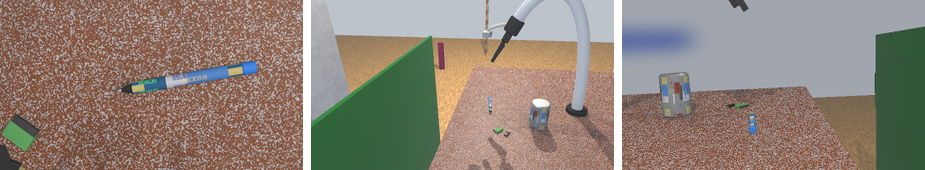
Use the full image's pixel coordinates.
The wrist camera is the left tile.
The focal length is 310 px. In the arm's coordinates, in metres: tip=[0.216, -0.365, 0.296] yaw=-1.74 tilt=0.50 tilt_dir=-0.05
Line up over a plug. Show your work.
Plug: pixel (20, 132)
Where the gripper would land: (176, 87)
Error right in the picture: about -0.173 m
Error up in the picture: about -0.049 m
Picture right, in the arm's axes = (cos(yaw), sin(yaw)) = (cos(-1.74), sin(-1.74)) = (-0.168, -0.986)
Picture up, in the arm's axes = (-sin(yaw), cos(yaw)) = (0.986, -0.168)
Move = error right * picture right + error up * picture up = -0.173 * (-0.168, -0.986) + (-0.049) * (0.986, -0.168) = (-0.019, 0.179) m
Target = tip + move = (0.216, -0.365) + (-0.019, 0.179) = (0.197, -0.186) m
Length of the move = sqrt((-0.019)^2 + 0.179^2) = 0.180 m
Lined up before moving (within 0.02 m)? 0.180 >= 0.02, so no
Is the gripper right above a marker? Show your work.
Marker: pixel (191, 78)
Where the gripper would land: (176, 87)
Error right in the picture: about 0.015 m
Error up in the picture: about 0.011 m
Picture right, in the arm's axes = (cos(yaw), sin(yaw)) = (cos(-1.74), sin(-1.74)) = (-0.168, -0.986)
Picture up, in the arm's axes = (-sin(yaw), cos(yaw)) = (0.986, -0.168)
Move = error right * picture right + error up * picture up = 0.015 * (-0.168, -0.986) + 0.011 * (0.986, -0.168) = (0.008, -0.017) m
Target = tip + move = (0.216, -0.365) + (0.008, -0.017) = (0.224, -0.382) m
Length of the move = sqrt(0.008^2 + (-0.017)^2) = 0.019 m
Lined up (within 0.02 m)? 0.019 < 0.02, so yes
